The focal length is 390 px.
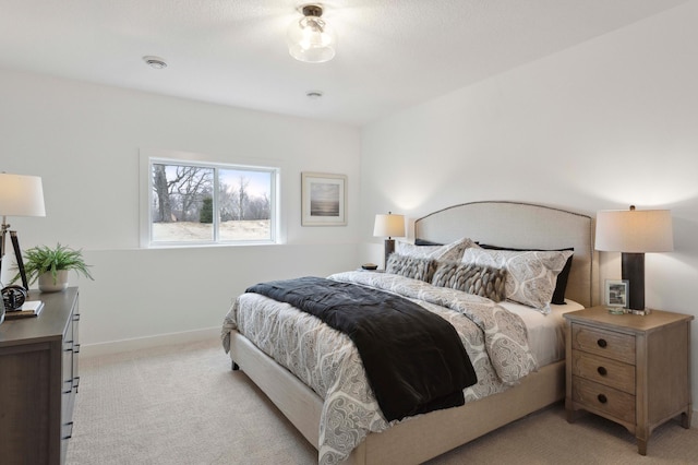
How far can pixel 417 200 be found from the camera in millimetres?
4355

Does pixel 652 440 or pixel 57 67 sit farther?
pixel 57 67

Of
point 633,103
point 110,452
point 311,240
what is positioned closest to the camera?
point 110,452

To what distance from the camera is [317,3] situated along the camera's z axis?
231cm

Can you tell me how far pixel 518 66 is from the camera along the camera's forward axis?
3232 mm

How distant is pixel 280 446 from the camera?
2150mm

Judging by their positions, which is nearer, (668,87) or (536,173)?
(668,87)

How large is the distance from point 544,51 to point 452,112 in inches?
41.6

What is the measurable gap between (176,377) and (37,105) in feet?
8.71

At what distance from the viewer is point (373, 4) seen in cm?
233

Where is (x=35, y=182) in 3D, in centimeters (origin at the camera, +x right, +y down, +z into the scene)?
(-180, -28, 222)

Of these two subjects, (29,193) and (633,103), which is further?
(633,103)

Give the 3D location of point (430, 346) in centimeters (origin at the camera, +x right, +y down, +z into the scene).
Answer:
(41, 57, 194)

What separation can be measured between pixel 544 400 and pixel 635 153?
1.72m

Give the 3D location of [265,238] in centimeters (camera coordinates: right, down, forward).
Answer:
(-102, 7, 474)

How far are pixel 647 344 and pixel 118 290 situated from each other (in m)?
4.08

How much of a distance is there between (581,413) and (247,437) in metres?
2.11

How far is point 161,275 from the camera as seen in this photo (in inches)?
152

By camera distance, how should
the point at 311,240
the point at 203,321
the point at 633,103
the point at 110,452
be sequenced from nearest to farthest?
1. the point at 110,452
2. the point at 633,103
3. the point at 203,321
4. the point at 311,240

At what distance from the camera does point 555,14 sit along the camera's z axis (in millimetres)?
2436

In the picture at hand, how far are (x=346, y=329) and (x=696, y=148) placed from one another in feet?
7.63

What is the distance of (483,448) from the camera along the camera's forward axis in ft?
7.00

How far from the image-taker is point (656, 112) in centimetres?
246
